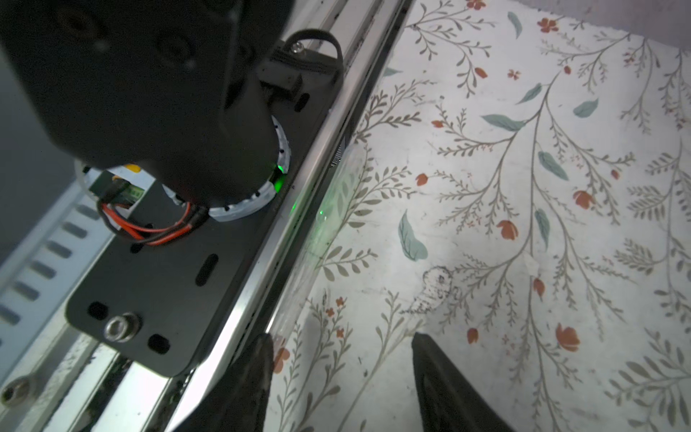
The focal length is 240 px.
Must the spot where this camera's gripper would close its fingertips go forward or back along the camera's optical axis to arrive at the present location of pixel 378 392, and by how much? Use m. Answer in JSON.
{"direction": "forward", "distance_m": 0.020}

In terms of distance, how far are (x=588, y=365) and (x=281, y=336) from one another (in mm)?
154

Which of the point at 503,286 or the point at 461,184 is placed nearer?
the point at 503,286

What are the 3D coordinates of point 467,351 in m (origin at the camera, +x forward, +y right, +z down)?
(0.121, 0.062, 0.067)

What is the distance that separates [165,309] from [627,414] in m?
0.224

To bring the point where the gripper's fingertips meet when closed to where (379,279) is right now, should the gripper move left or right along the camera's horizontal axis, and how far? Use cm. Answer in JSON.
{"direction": "right", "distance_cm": 2.1}

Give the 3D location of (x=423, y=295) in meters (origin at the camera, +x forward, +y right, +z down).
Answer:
(0.130, 0.043, 0.043)

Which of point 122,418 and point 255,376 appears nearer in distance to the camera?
point 255,376

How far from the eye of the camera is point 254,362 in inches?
3.00

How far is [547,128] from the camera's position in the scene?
0.557 ft

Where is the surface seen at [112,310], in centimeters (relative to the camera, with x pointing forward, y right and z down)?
(11.4, -10.9, 4.5)

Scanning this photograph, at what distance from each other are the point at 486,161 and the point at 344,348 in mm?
139

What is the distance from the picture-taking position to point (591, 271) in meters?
0.136

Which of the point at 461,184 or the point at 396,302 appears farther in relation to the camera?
the point at 461,184

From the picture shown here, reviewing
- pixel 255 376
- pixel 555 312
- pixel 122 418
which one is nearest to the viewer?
pixel 255 376

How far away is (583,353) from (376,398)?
0.107 metres

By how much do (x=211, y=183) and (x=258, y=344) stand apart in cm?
6.4

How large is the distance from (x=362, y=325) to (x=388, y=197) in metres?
0.070

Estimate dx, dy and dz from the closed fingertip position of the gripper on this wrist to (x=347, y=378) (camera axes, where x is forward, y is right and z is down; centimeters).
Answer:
(2.2, 0.3, 2.5)

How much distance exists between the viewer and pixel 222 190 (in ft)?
0.365

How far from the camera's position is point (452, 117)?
0.171 meters

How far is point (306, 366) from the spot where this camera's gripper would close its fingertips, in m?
0.035

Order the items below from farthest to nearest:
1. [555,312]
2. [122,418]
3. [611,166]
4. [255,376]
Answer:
[611,166] > [555,312] > [122,418] > [255,376]

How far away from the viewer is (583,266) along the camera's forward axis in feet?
0.451

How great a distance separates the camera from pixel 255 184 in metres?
0.122

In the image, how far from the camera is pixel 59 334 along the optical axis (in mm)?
117

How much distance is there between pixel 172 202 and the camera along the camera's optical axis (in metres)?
0.133
